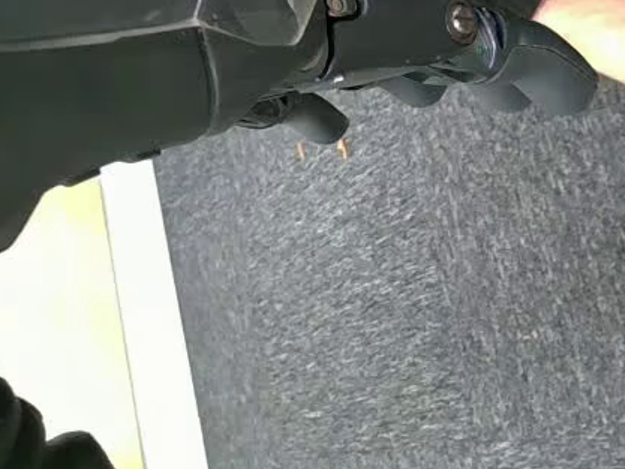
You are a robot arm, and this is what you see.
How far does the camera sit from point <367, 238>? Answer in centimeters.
96.3 cm.
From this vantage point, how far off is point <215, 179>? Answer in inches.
54.2 in.
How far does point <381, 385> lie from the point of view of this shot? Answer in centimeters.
94.3 cm.
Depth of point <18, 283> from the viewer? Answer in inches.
59.9 in.
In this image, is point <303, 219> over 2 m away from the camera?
No.
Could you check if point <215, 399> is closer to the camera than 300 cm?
Yes.
